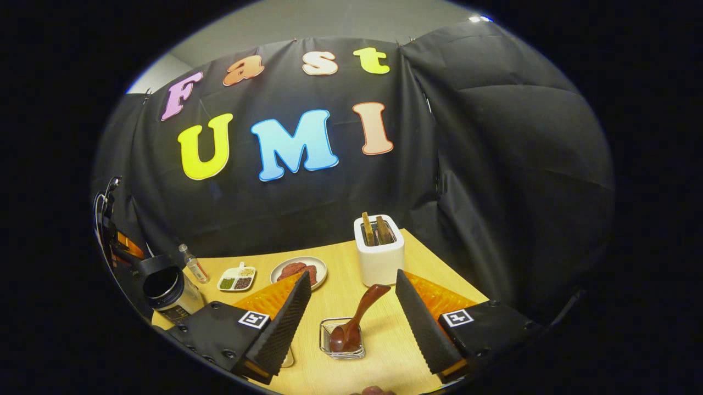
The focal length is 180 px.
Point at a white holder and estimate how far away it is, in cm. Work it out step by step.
Location: (381, 258)
Endpoints: (358, 253), (404, 247)
Apparent size = √((404 − 358)² + (253 − 247)²) = 46 px
True size ≈ 11.2 cm
Depth = focal length × true size ÷ apparent size = 180 × 11.2 ÷ 46 = 43.8 cm
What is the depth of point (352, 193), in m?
0.827
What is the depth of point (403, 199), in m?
0.923
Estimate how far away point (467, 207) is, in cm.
75.3
